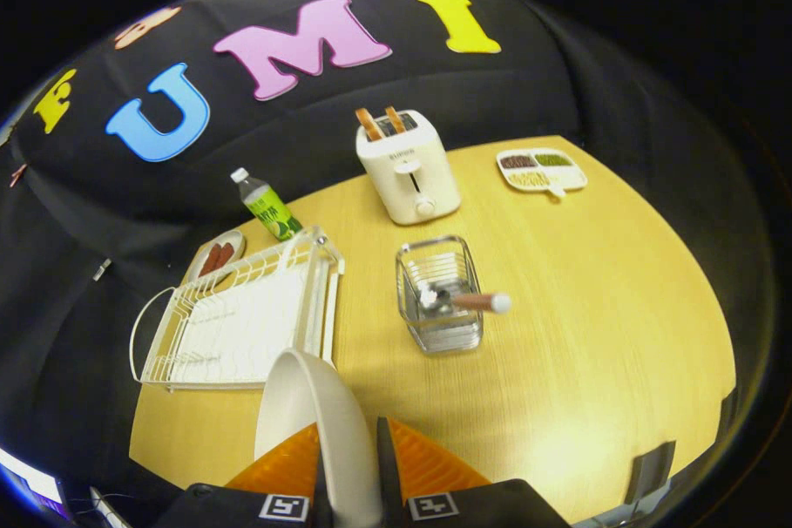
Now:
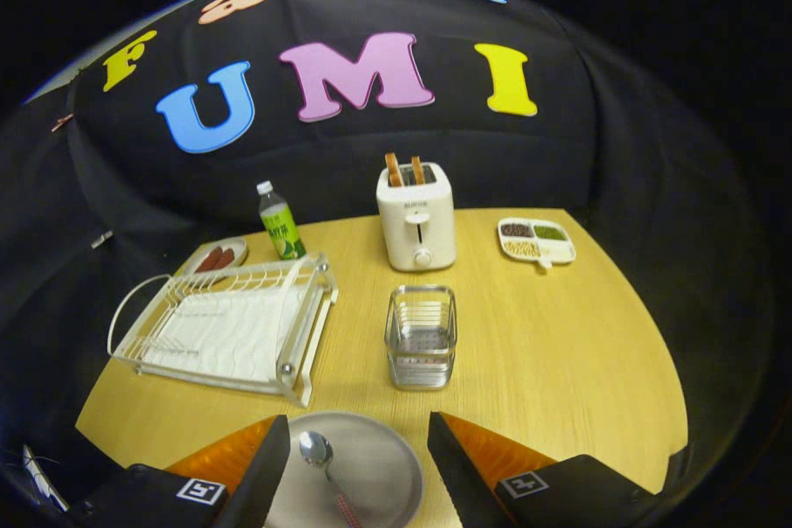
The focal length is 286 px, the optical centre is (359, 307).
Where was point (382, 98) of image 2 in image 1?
[336, 60]
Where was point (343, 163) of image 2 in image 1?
[315, 131]
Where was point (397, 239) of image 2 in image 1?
[393, 193]
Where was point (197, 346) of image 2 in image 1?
[215, 351]
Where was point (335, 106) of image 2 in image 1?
[290, 79]
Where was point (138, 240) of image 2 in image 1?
[137, 260]
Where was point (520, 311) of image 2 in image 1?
[544, 248]
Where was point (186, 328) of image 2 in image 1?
[201, 336]
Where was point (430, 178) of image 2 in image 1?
[411, 124]
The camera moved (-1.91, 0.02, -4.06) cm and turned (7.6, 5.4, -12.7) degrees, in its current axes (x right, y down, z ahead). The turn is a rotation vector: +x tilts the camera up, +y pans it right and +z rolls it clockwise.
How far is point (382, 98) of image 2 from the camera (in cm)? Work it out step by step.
In image 1: (336, 60)
Lens distortion: too large to triangulate
Depth by eye ≈ 53.8 cm
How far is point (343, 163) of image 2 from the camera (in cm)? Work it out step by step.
In image 1: (315, 131)
Lens distortion: too large to triangulate
Depth by eye ≈ 69.5 cm
